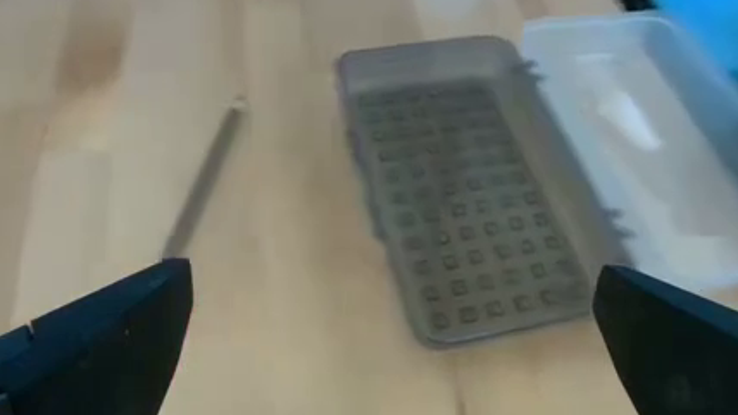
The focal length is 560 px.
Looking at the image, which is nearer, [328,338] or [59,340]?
[59,340]

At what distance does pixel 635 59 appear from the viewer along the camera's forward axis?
17.61 inches

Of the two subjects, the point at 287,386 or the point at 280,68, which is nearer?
the point at 287,386

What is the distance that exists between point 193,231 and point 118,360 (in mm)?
274

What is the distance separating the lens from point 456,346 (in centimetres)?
31.7

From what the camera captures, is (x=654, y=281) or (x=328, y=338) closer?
(x=654, y=281)

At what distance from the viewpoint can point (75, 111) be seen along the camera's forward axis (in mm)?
385

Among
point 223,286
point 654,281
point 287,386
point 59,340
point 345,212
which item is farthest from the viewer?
point 345,212

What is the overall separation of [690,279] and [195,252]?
305 millimetres

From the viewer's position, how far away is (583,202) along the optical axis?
1.168ft

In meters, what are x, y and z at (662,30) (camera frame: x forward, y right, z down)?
(0.424, 0.221, -0.134)

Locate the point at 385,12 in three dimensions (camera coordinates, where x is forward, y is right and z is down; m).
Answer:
(0.468, 0.013, -0.165)

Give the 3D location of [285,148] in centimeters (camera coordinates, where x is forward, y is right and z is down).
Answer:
(38.2, -5.8, -4.0)

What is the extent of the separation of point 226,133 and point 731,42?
1934 millimetres

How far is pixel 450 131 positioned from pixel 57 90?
0.936 ft

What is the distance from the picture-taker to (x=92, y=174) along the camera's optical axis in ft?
1.17

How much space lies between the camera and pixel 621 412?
30.6cm

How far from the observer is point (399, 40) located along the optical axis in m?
0.45

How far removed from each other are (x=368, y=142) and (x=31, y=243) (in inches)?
8.66

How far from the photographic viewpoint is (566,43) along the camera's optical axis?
44.9 cm

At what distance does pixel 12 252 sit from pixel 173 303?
0.951ft

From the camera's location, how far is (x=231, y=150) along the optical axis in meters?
0.38

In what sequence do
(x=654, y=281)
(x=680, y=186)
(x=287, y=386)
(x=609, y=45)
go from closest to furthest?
(x=654, y=281) → (x=287, y=386) → (x=680, y=186) → (x=609, y=45)
